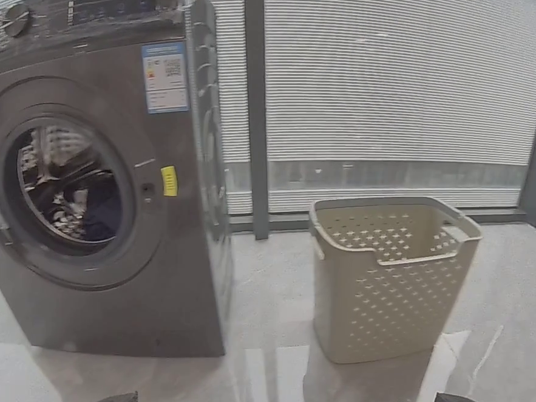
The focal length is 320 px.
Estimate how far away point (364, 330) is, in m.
0.695
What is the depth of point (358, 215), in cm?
82.1
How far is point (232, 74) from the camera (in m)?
1.074
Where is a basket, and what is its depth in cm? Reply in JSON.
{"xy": [391, 296], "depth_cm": 65.0}
